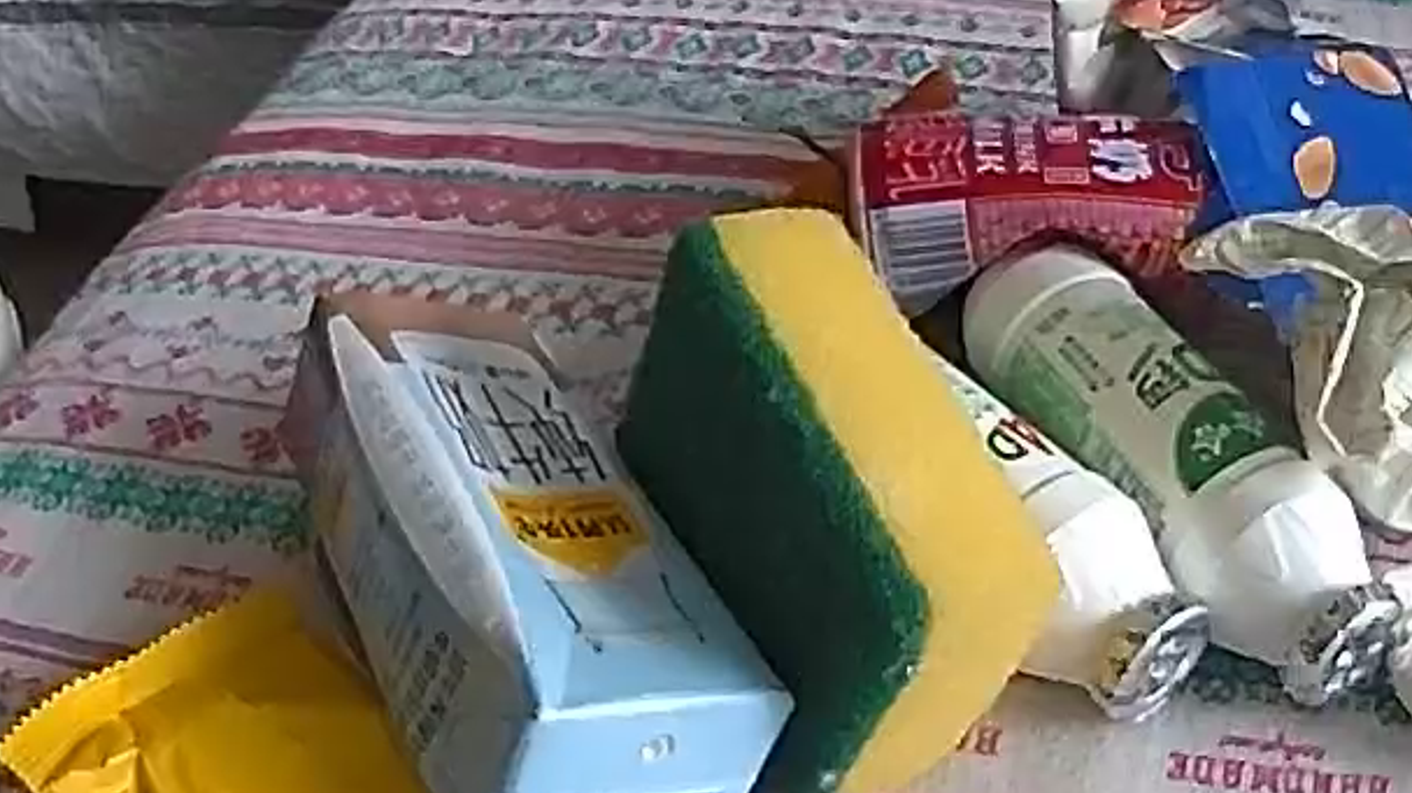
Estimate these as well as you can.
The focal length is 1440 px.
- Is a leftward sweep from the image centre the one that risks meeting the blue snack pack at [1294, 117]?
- No.
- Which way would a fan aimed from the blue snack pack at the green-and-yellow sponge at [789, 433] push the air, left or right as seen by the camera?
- Left.
